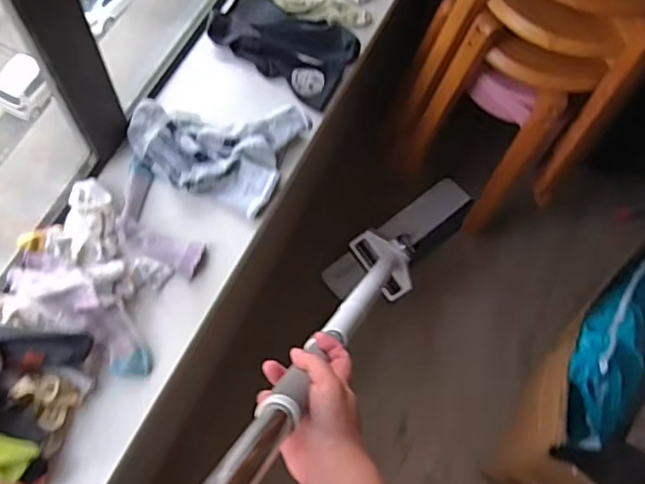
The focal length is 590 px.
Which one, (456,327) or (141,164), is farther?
(456,327)

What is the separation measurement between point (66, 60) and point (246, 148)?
0.266 m

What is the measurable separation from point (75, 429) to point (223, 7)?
2.173ft

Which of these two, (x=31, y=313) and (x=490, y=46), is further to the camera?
(x=490, y=46)

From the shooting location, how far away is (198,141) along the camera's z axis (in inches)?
32.93

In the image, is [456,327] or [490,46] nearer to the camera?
[490,46]

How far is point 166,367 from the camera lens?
73.6cm

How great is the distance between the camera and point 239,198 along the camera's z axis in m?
0.820

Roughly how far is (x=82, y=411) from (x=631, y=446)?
87.0 cm

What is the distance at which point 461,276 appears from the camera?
132.9 centimetres

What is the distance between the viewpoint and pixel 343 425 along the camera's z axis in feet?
1.458

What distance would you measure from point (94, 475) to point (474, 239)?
933 mm

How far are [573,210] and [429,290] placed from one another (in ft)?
1.350

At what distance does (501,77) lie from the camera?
98.5cm

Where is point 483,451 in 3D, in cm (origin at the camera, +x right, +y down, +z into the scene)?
(30.8, 40.5, 118.3)

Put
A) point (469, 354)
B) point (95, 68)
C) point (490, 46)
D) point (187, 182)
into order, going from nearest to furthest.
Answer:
point (95, 68)
point (187, 182)
point (490, 46)
point (469, 354)

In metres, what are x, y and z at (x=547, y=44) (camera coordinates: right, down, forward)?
(0.313, -0.276, 0.865)

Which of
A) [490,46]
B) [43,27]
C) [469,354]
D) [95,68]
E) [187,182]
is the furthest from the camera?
[469,354]

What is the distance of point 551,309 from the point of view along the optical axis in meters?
1.349

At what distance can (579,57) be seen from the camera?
90.0cm

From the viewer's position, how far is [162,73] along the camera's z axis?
889mm

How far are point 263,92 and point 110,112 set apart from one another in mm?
240

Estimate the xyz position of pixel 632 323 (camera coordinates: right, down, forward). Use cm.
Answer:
(44.3, 11.7, 89.8)
